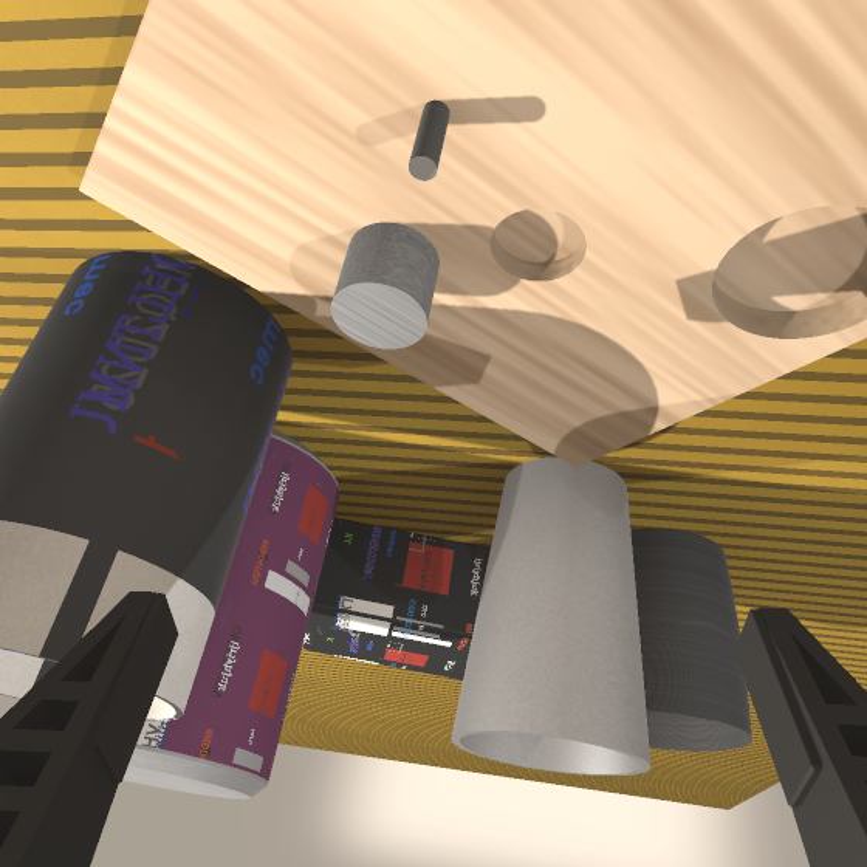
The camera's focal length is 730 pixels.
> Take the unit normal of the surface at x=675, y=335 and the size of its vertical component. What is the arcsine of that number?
90 degrees
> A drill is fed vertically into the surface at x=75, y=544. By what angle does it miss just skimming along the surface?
0 degrees
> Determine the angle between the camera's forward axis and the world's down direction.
58 degrees
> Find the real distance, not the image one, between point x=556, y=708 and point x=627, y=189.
0.129 m
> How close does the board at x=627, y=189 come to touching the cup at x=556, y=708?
0.011 m
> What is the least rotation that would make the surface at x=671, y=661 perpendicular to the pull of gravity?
88 degrees
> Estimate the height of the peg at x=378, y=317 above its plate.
0.017 m
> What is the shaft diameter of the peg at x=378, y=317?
0.020 m
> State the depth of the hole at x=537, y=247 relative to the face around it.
0.006 m
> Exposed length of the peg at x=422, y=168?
0.015 m
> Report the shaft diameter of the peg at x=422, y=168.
0.005 m
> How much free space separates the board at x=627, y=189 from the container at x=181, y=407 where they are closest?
0.015 m
